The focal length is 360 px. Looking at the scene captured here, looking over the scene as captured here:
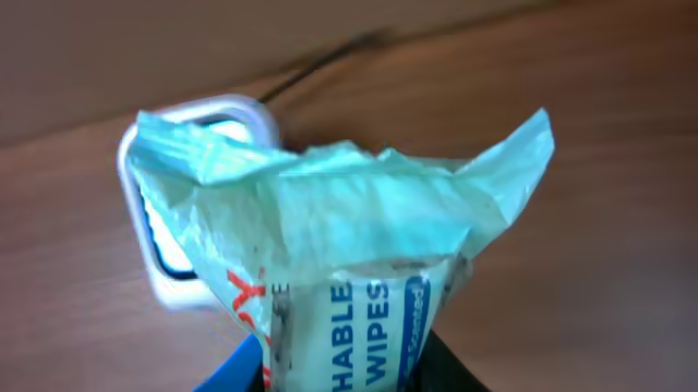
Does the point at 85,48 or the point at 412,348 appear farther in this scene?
the point at 85,48

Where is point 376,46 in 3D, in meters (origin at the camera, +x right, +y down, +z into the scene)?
(0.024, -0.116, 0.276)

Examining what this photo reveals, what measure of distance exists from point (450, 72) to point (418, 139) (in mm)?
58

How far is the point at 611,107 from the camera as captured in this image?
0.236 m

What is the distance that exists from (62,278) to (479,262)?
32.4cm

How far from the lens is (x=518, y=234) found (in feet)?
0.755

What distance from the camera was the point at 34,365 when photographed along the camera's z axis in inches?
10.79

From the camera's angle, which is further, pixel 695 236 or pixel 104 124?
pixel 104 124

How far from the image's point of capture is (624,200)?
22.3 cm

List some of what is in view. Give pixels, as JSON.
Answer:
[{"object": "crinkled teal wipes packet", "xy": [349, 218]}]

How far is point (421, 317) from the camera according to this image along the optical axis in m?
0.061

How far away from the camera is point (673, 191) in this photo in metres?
0.219

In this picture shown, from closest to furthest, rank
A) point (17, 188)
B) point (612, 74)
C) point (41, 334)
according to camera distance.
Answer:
point (612, 74), point (41, 334), point (17, 188)

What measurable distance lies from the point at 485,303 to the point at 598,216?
0.298 ft

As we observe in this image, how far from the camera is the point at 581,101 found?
0.789 feet

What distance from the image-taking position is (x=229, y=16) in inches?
12.09

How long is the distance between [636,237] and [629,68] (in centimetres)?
11.6

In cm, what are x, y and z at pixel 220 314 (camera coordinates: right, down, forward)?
(-9.1, 8.7, 25.5)
